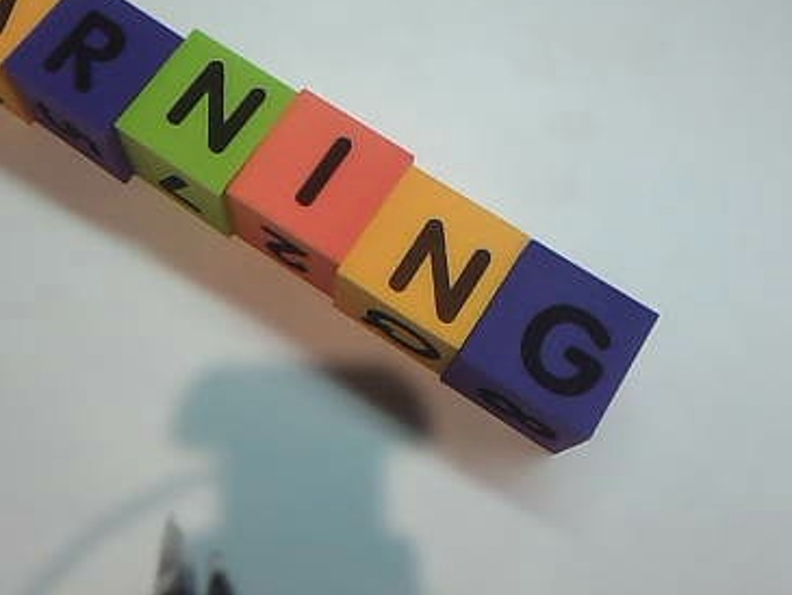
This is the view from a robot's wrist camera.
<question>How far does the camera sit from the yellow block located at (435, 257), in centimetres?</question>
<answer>~34.9 cm.</answer>
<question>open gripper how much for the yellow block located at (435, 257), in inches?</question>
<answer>~1.9 in.</answer>
